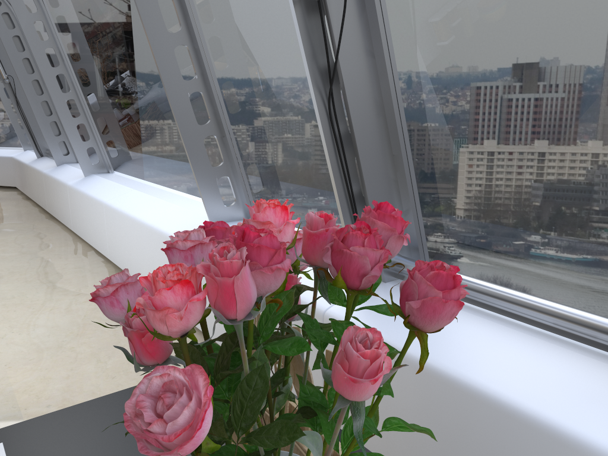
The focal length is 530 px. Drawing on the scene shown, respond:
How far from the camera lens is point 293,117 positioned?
9.41ft

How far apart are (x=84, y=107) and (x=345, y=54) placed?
16.6 feet

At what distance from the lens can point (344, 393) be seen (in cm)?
40

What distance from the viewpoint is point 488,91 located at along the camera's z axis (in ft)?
6.02

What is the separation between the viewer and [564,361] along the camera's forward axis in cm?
172

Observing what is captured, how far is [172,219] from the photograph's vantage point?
4100 millimetres

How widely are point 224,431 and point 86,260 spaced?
5.44 meters

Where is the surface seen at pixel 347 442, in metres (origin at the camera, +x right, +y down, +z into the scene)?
(0.05, 0.23, 0.56)

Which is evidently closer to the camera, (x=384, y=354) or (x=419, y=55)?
(x=384, y=354)

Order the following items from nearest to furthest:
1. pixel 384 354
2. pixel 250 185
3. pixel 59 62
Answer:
1. pixel 384 354
2. pixel 250 185
3. pixel 59 62

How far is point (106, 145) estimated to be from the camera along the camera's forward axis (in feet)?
20.4

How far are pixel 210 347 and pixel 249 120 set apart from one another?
281cm

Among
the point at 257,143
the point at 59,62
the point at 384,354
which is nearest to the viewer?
the point at 384,354

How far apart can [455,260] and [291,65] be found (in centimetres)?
126

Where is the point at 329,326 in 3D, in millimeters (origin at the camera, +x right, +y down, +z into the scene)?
(30, 116, 617)

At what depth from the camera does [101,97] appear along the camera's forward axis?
5.58m

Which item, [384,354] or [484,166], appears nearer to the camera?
[384,354]

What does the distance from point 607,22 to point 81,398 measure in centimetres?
290

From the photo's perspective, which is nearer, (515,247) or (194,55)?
(515,247)

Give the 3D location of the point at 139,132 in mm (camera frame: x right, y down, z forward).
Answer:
(-1583, -921, 5058)

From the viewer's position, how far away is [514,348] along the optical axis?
1.84m

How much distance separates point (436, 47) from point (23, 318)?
139 inches

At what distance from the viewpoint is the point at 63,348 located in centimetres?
345
